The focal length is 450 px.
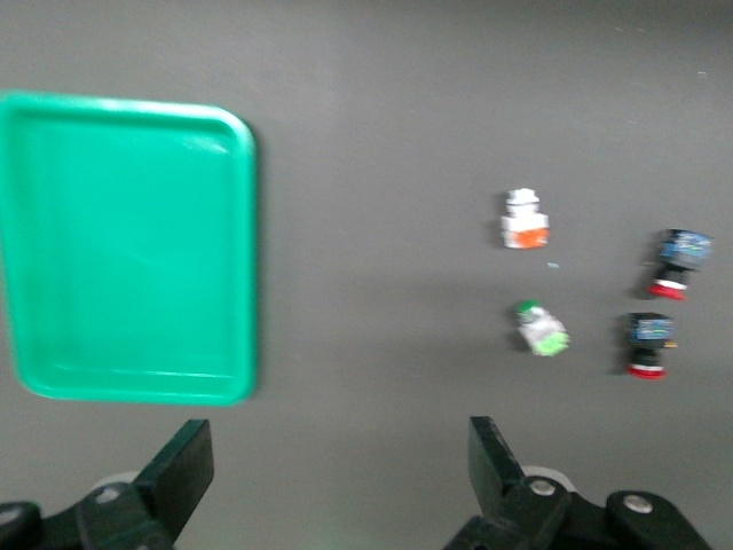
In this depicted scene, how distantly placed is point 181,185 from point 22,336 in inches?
9.76

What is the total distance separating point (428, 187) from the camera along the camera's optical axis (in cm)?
49.3

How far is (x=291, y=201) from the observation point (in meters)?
0.491

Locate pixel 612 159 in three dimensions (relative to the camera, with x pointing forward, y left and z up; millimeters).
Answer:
(492, -270, 134)

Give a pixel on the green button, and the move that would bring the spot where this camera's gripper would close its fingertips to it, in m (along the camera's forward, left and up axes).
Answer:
(543,330), offset (0.345, -0.210, 0.004)

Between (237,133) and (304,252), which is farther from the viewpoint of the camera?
(304,252)

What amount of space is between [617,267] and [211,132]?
1.595 ft

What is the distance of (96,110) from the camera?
440mm

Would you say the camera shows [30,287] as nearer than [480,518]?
No

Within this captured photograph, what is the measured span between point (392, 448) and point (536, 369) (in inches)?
8.24

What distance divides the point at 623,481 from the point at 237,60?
2.324 ft

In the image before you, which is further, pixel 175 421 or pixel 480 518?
pixel 175 421

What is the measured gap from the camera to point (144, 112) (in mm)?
441

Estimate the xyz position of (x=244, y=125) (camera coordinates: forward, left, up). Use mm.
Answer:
(446, 127, 156)

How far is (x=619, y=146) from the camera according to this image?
0.488m

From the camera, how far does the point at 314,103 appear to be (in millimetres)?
468

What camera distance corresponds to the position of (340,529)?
60.1 cm

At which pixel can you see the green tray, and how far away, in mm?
(246, 264), 480 mm

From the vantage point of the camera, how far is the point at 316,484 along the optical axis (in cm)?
58.3
